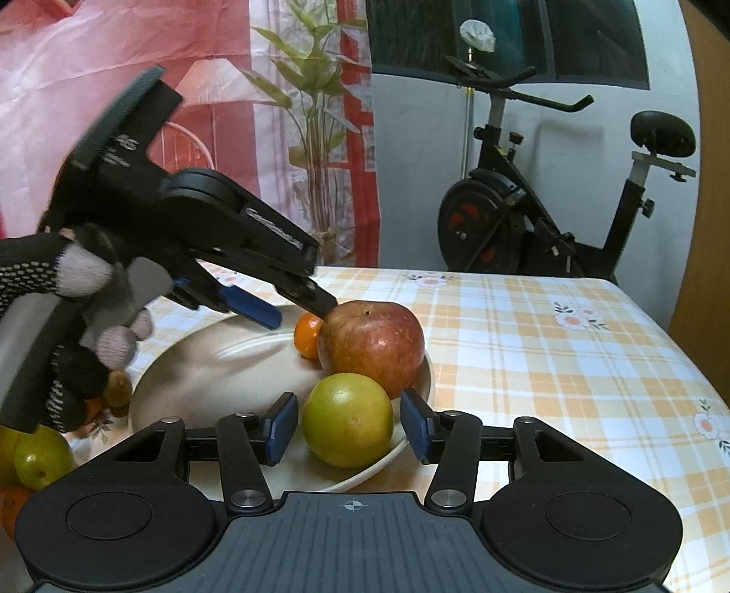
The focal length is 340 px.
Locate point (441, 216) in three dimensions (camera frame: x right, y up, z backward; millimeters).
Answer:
(402, 450, -1413)

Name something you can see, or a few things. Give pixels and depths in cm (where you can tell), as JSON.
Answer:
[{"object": "yellow-green citrus", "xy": [347, 419], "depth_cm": 14.7}, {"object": "exercise bike", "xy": [548, 219]}, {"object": "checked tablecloth", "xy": [548, 365], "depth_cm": 23.0}, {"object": "red apple", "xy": [372, 345], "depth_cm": 18.0}]

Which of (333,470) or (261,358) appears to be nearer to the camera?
(333,470)

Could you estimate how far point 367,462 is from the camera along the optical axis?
148mm

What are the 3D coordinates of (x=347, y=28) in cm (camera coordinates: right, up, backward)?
(-0.5, 84.5, -72.2)

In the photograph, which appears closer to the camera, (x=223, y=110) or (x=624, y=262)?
(x=223, y=110)

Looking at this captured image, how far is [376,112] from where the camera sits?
1260mm

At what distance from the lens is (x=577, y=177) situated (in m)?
0.989

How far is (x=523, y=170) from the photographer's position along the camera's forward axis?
1.224 m

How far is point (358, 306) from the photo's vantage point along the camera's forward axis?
0.669 feet

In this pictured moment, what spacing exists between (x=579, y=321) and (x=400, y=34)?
5.536 ft

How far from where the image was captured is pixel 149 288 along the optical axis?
0.154 metres

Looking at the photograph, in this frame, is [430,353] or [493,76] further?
[493,76]

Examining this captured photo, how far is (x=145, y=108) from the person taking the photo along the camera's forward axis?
0.387 ft

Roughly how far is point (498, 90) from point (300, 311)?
103.2 cm

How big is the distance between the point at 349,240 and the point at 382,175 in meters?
0.563

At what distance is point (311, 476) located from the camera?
0.159 metres

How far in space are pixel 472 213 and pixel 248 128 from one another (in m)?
0.874
